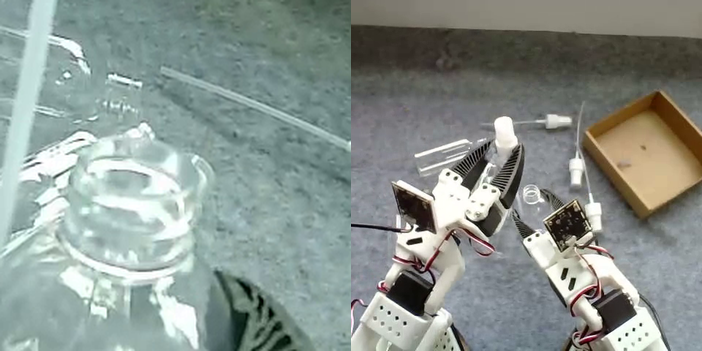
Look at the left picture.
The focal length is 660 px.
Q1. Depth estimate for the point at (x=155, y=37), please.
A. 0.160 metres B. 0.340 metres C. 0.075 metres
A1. B

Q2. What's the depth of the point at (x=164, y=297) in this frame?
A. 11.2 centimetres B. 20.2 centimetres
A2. A

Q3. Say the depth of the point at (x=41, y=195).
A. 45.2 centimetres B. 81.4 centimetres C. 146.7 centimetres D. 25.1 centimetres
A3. D

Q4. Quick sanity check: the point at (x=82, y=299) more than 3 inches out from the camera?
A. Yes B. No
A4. A

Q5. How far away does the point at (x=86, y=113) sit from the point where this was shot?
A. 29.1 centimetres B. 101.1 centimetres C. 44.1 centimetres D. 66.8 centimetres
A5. A

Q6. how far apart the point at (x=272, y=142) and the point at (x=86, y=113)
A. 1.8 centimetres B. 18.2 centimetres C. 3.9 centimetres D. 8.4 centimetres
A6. D

